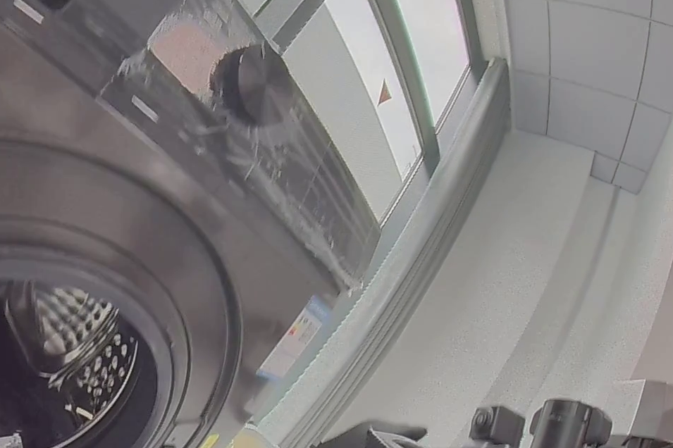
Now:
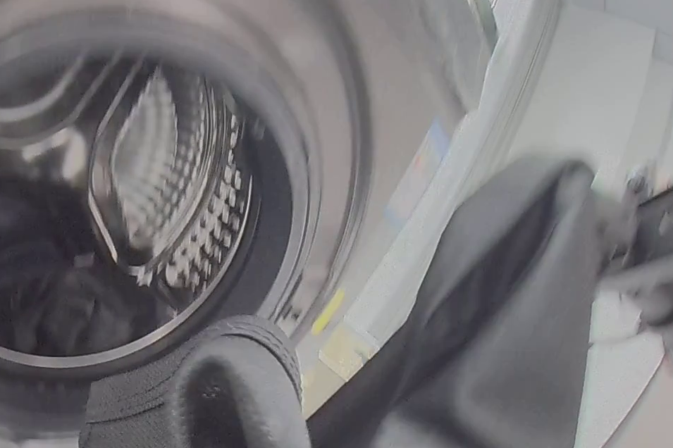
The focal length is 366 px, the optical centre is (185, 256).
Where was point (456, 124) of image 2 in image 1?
[333, 301]
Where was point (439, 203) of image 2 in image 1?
[366, 317]
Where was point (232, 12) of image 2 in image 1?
[101, 240]
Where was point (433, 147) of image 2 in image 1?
[307, 322]
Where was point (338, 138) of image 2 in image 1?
[202, 326]
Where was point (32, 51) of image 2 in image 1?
out of view
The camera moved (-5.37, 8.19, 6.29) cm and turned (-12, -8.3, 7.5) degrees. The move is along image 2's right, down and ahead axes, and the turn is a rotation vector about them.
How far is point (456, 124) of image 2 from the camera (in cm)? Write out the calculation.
In image 1: (333, 301)
Lens distortion: too large to triangulate
Depth ≈ 31.8 cm
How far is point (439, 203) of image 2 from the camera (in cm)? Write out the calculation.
In image 1: (366, 317)
Lens distortion: too large to triangulate
Depth ≈ 158.0 cm
